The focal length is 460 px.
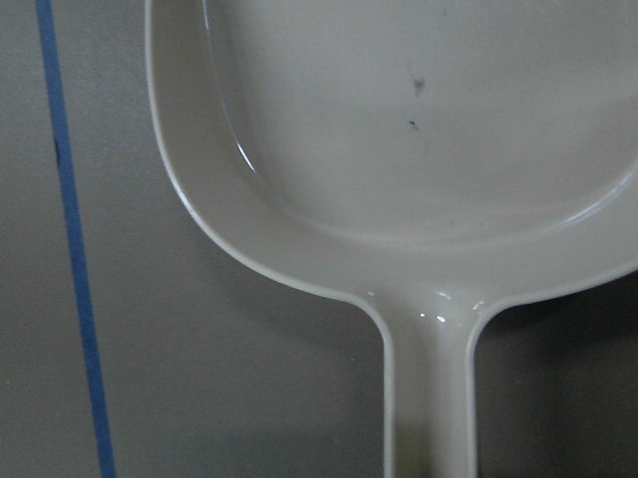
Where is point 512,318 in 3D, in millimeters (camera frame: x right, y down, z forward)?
(85, 34, 204)

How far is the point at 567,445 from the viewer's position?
202 millimetres

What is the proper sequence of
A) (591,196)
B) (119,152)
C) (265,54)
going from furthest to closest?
(119,152), (265,54), (591,196)

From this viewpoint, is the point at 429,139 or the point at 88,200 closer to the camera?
the point at 429,139

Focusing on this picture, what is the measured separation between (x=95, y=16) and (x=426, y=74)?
0.17 metres

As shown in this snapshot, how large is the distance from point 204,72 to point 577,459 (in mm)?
245

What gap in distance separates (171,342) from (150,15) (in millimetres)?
164

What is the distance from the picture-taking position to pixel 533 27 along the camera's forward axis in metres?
0.19

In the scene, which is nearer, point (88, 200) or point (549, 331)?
point (549, 331)

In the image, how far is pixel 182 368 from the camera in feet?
0.80

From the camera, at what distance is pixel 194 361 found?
242mm

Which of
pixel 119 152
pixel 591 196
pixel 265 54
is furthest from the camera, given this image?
pixel 119 152

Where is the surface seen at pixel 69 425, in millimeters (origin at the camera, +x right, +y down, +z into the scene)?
(-143, 105, 264)

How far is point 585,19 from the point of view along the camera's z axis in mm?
185

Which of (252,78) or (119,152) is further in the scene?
(119,152)

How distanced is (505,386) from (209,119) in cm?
18.4

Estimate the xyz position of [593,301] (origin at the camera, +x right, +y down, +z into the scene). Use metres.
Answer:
(0.116, 0.025, 0.196)

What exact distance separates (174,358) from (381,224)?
0.13 metres

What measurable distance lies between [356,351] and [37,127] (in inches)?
8.23

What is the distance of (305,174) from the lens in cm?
21.6

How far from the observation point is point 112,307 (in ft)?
0.82

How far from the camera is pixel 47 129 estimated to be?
251mm

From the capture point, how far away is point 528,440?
0.675 feet
